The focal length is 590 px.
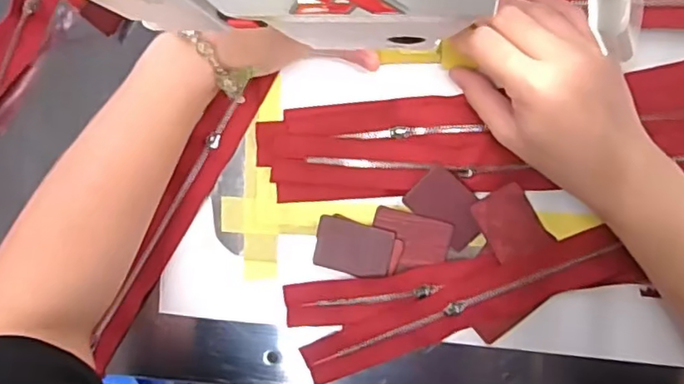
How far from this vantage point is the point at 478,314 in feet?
1.253

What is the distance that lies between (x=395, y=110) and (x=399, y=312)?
5.25 inches

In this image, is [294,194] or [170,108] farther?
[294,194]

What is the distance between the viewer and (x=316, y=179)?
392 mm

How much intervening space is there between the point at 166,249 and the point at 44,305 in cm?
10.0

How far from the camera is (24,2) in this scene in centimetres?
39.3

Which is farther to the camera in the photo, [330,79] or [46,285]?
[330,79]

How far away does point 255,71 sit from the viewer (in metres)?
0.355

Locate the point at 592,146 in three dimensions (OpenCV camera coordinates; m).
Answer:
(0.137, -0.025, 0.321)

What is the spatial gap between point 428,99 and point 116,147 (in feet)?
0.634

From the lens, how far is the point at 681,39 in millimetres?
363

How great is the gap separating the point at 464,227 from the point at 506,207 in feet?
0.095

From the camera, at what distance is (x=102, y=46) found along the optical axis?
0.464 m

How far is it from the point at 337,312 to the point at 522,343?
0.127m

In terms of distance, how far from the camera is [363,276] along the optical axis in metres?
0.386

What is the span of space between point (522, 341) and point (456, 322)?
0.052m

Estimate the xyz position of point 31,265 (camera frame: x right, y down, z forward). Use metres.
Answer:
(-0.172, 0.041, 0.325)

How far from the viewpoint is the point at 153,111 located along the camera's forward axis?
0.333 metres

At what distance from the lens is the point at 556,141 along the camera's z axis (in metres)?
0.327

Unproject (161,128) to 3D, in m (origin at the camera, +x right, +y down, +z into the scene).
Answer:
(-0.105, -0.037, 0.339)

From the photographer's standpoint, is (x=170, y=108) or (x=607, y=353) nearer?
(x=170, y=108)
